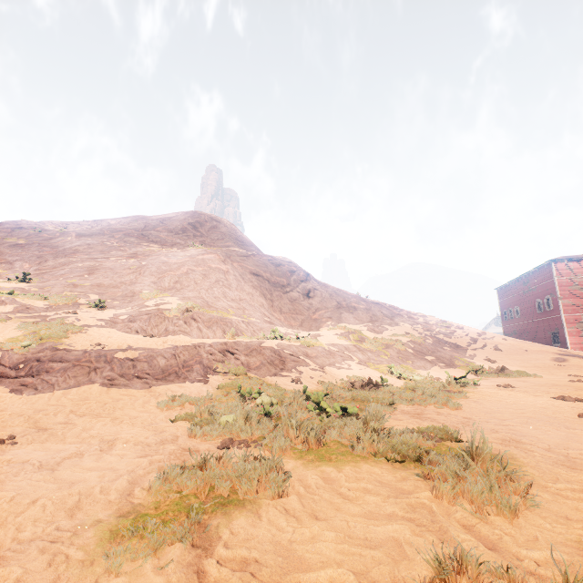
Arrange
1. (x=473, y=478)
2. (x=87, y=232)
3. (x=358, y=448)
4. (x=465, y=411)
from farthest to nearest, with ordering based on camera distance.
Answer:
(x=87, y=232) > (x=465, y=411) > (x=358, y=448) > (x=473, y=478)

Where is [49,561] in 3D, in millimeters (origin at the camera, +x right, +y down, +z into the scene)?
(-1547, 1727, 1864)

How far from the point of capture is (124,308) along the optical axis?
1383cm

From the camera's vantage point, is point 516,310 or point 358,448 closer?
point 358,448

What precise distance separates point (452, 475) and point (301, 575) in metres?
1.76

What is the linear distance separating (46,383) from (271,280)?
17.0m

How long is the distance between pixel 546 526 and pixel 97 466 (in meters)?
4.40

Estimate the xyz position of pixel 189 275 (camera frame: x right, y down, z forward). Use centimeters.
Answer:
(-649, -101, 1847)

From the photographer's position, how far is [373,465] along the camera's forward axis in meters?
3.39

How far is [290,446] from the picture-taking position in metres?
3.88

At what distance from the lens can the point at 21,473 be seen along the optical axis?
325 centimetres

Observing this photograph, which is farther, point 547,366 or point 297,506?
point 547,366

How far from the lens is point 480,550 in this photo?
1913 millimetres

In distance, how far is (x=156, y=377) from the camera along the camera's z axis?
848cm

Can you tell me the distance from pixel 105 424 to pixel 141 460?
2433 mm

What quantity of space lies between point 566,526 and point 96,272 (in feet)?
68.6

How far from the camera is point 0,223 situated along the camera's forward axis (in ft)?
97.5

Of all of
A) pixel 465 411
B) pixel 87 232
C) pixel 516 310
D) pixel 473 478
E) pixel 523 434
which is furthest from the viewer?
pixel 516 310

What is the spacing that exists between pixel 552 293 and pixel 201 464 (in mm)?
42110

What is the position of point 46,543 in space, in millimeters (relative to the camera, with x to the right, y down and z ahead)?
(-1696, 1747, 2021)

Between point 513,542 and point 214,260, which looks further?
point 214,260

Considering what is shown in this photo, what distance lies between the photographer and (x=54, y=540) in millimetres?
2062

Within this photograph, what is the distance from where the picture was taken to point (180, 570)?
1.77 metres
